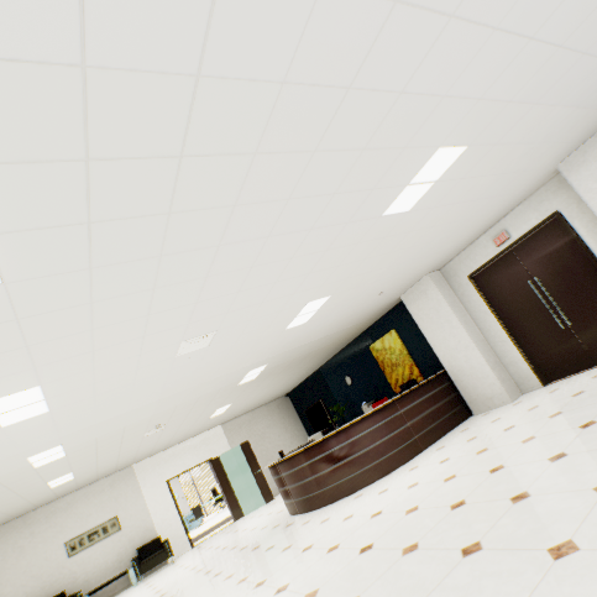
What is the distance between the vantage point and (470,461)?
16.8 feet

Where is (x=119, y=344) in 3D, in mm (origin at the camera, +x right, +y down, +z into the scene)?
(-1863, 482, 4152)

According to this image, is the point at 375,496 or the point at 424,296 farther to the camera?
the point at 424,296

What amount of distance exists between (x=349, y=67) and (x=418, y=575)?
3.57 m

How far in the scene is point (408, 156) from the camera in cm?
360

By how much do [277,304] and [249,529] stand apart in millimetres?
6838

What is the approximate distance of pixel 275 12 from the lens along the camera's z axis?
1.86m

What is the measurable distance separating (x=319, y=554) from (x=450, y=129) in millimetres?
4878

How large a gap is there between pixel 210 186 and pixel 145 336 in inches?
89.2

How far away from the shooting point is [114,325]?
12.3 feet

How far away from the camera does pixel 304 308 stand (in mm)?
6251

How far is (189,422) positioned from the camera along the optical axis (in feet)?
34.1

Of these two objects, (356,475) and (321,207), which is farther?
(356,475)

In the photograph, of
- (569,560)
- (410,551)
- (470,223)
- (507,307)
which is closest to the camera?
(569,560)

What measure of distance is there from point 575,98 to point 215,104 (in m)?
4.12

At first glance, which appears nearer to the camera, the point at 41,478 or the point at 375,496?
the point at 375,496

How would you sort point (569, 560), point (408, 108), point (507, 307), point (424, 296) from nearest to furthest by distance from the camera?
point (569, 560), point (408, 108), point (507, 307), point (424, 296)

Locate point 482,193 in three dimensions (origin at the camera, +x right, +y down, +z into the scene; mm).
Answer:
(2566, -1452, 5487)

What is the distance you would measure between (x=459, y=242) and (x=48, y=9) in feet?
23.1

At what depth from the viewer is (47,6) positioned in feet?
4.74

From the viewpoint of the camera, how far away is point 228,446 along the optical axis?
13623mm

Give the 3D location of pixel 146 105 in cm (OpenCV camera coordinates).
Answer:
(-73, -93, 195)

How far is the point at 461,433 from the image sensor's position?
7175 mm
